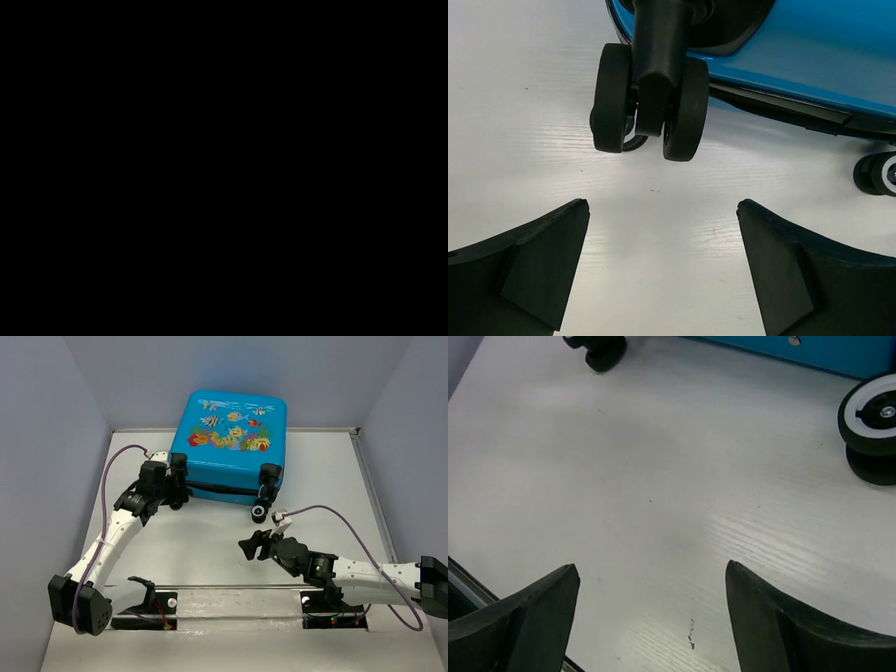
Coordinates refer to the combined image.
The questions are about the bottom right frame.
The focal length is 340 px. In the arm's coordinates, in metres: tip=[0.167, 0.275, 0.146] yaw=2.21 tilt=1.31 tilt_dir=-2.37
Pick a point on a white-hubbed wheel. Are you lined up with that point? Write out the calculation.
White-hubbed wheel: at (888, 409)
Going straight down, the gripper lands at: (735, 611)
Offset right in the image: about 0.119 m
Offset up in the image: about 0.100 m
Image right, in the arm's axes = (cos(yaw), sin(yaw)) = (cos(2.21), sin(2.21)) = (-0.597, 0.803)
Image up, in the arm's axes = (-sin(yaw), cos(yaw)) = (-0.803, -0.597)
Move = offset right * image right + offset up * image up = 0.119 * (-0.597, 0.803) + 0.100 * (-0.803, -0.597) = (-0.151, 0.036) m
Target = tip + move = (0.167, 0.275) + (-0.151, 0.036) = (0.016, 0.311) m
Distance to move = sqrt((-0.151)^2 + 0.036^2) = 0.155 m
Lined up (within 0.02 m)? 0.155 >= 0.02, so no
